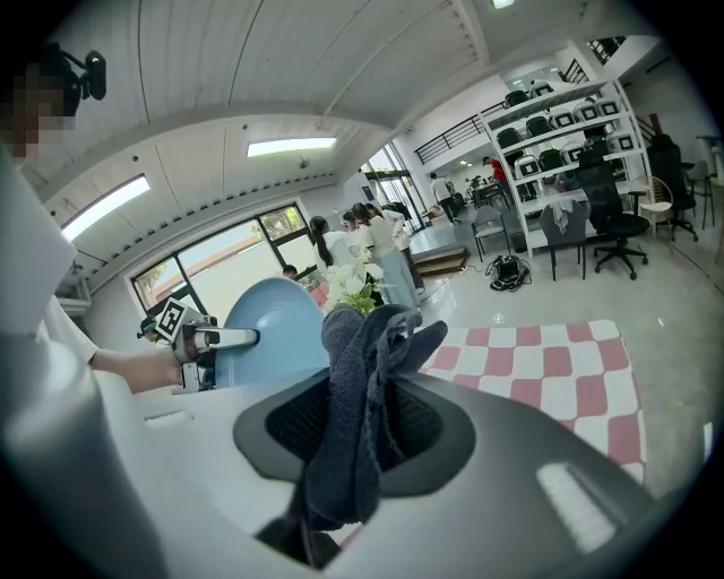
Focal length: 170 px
- Which one's nearer, the surface at (379, 429) or the surface at (243, 378)?
- the surface at (379, 429)
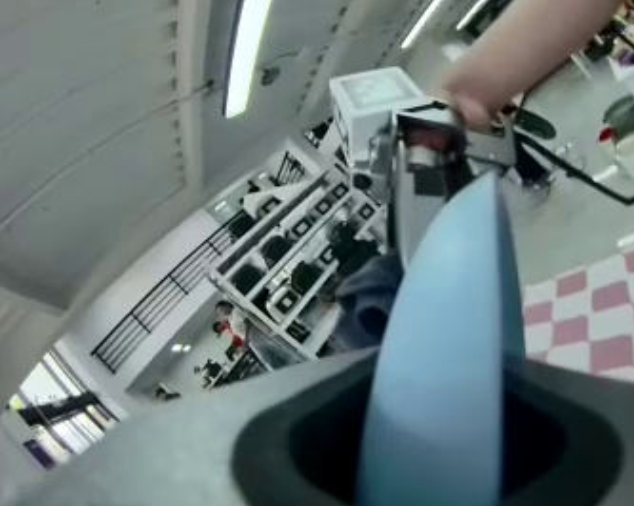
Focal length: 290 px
- Which one's nearer, the surface at (269, 132) or the surface at (271, 278)?
- the surface at (271, 278)
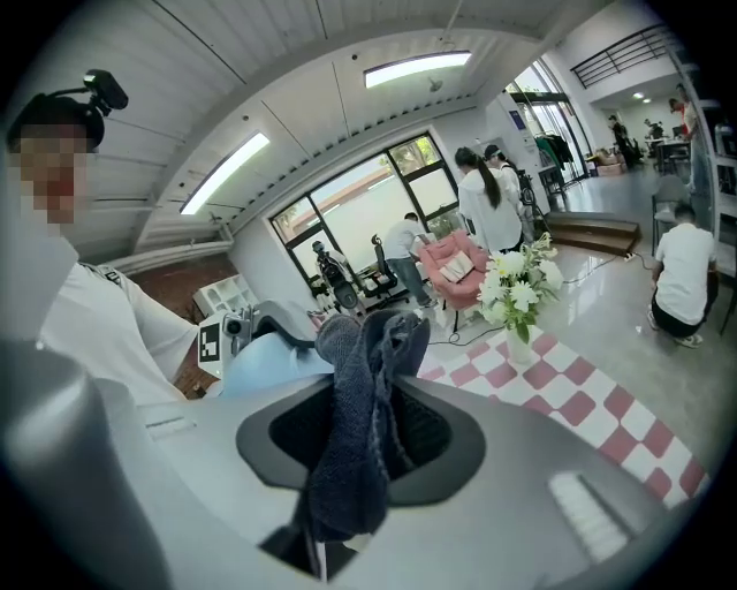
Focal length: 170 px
- Which one's nearer, the surface at (225, 353) or the surface at (248, 233)?
- the surface at (225, 353)
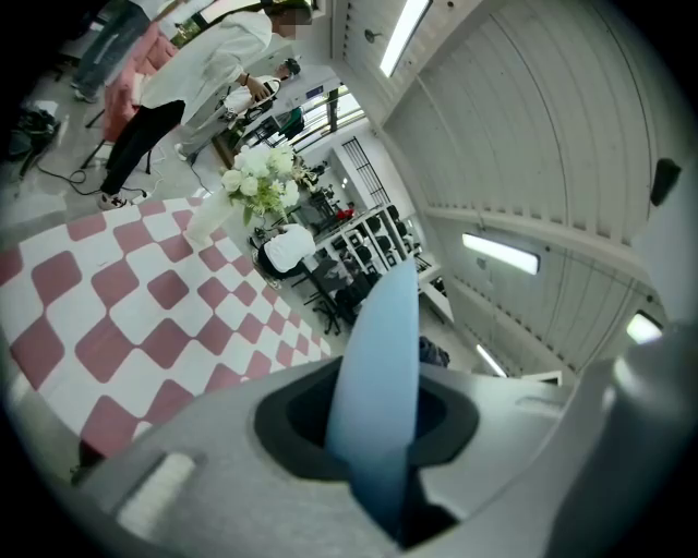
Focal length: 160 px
- Which one's nearer, the surface at (347, 328) or the surface at (447, 261)?
- the surface at (347, 328)
